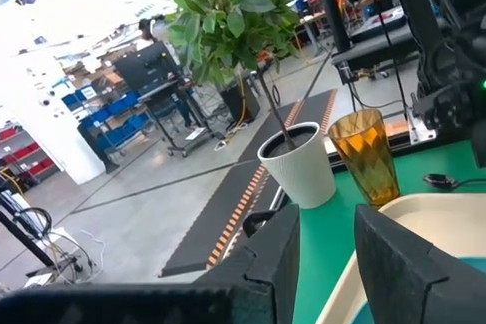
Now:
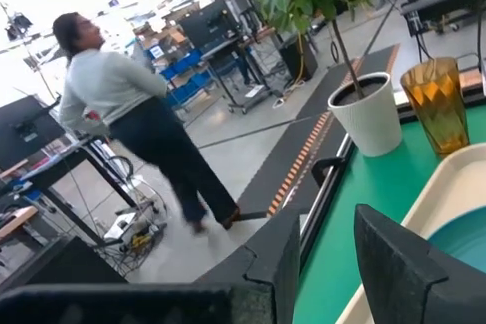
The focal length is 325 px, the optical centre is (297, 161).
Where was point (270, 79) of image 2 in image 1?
[212, 121]
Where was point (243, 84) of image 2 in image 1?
[184, 126]
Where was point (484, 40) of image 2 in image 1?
[407, 90]
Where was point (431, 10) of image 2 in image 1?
[359, 61]
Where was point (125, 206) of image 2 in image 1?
[39, 266]
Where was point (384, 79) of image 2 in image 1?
[314, 129]
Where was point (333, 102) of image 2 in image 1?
[263, 153]
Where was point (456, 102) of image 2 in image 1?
[383, 153]
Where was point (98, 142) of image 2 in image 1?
[7, 193]
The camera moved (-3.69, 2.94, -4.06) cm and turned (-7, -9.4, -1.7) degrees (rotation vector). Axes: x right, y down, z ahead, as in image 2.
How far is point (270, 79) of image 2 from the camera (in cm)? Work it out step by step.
Match in image 1: (212, 121)
Lens distortion: small
With the camera's turn undone = (212, 121) rotated by (7, 9.4, 1.7) degrees = (268, 80)
Shift in x = 268 - 270 = -2 px, too small to triangulate
Depth by eye ≈ 582.5 cm
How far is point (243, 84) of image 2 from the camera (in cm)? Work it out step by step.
Match in image 1: (184, 126)
Lens distortion: small
With the camera's turn undone = (184, 126) rotated by (7, 9.4, 1.7) degrees = (241, 85)
Shift in x = 241 - 243 = -2 px, too small to triangulate
Depth by eye ≈ 599.8 cm
